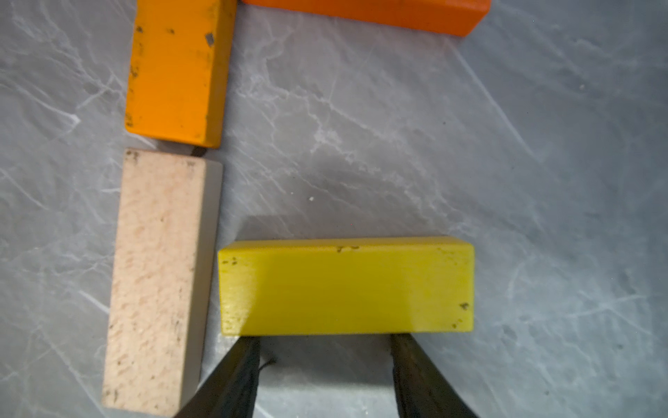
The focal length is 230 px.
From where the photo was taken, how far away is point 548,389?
0.10m

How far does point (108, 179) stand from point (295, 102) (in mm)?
84

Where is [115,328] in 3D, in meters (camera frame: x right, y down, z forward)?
(-0.080, 0.044, 0.089)

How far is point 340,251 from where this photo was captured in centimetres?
8.0

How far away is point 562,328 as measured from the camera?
10.0 cm

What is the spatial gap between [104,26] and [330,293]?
13.4cm

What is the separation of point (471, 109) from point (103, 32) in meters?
0.15

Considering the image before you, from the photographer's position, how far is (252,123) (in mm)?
97

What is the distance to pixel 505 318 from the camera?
10.0 cm

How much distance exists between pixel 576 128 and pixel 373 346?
0.392ft

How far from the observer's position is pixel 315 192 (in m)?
0.10

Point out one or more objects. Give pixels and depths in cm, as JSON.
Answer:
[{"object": "yellow block", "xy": [347, 286], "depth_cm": 8.0}]

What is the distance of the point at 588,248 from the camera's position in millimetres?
98

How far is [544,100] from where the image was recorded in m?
0.10

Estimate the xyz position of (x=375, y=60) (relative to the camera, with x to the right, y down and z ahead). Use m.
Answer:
(0.020, -0.055, 0.095)
